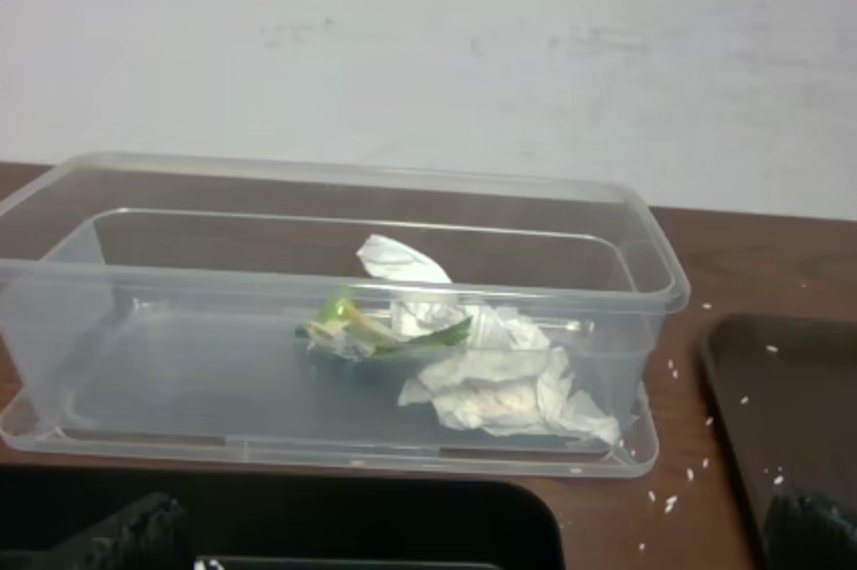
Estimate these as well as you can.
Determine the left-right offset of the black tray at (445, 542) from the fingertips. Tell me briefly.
1.2 cm left, more or less.

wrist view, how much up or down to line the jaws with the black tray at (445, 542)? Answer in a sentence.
Offset is 14.2 cm down.

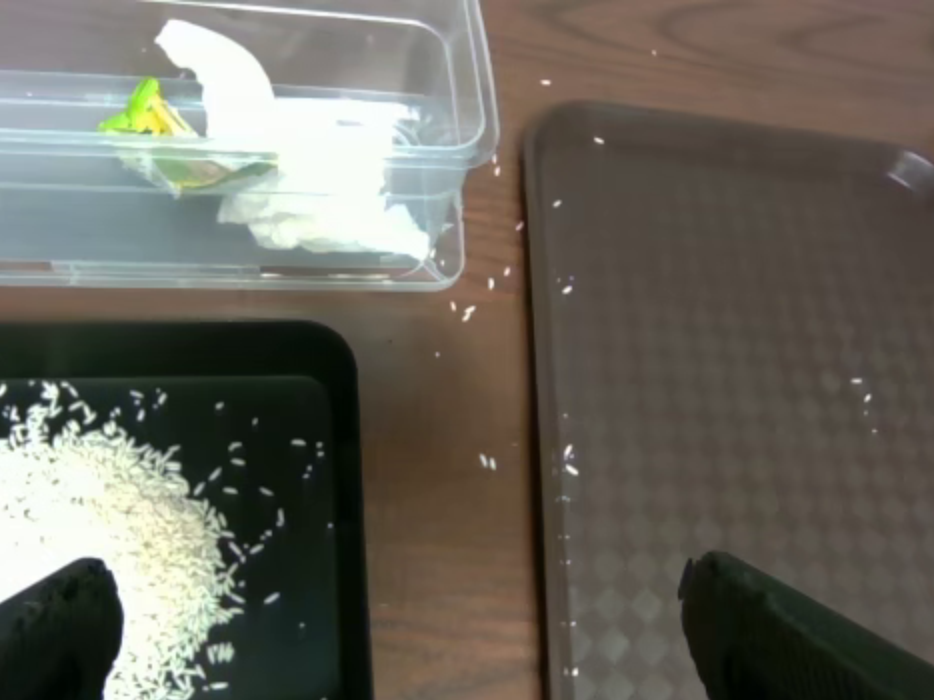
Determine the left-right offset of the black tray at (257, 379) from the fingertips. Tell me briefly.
6.9 cm left, more or less.

